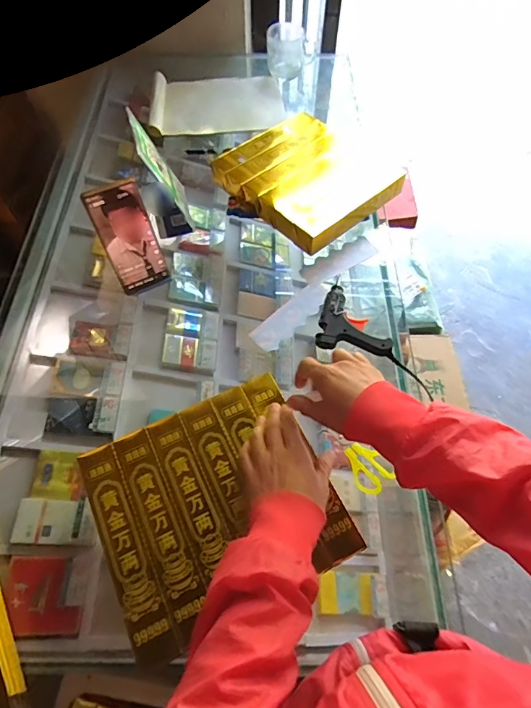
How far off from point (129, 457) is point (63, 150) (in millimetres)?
669

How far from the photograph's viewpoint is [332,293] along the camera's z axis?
0.64 meters

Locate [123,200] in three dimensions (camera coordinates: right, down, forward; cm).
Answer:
(-19.2, -20.7, 58.8)

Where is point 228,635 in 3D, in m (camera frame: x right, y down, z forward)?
(-0.027, 0.208, 0.321)

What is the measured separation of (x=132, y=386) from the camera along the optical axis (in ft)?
2.23

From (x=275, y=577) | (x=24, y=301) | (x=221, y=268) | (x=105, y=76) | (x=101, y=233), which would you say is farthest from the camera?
(x=105, y=76)

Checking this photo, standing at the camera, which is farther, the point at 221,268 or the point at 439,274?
the point at 439,274

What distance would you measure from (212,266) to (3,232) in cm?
60.9

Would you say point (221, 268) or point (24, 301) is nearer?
point (24, 301)

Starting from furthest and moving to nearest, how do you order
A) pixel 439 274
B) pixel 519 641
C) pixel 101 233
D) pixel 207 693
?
pixel 439 274, pixel 519 641, pixel 101 233, pixel 207 693

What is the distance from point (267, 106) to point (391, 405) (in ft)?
2.49

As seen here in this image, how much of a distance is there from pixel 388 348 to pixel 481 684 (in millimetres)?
411

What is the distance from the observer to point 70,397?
638mm

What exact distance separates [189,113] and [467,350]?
1.18 metres

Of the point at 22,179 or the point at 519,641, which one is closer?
the point at 22,179

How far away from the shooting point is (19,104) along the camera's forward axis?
1026mm

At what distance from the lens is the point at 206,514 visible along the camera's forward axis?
48.0 centimetres

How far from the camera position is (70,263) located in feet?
2.46

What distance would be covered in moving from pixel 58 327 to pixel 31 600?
0.38 metres

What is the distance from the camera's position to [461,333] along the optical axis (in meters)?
1.56

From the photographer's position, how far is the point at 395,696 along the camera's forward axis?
0.829ft

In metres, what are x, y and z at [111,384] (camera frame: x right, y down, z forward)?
(-0.232, 0.045, 0.655)

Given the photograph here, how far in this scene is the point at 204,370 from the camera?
717 millimetres
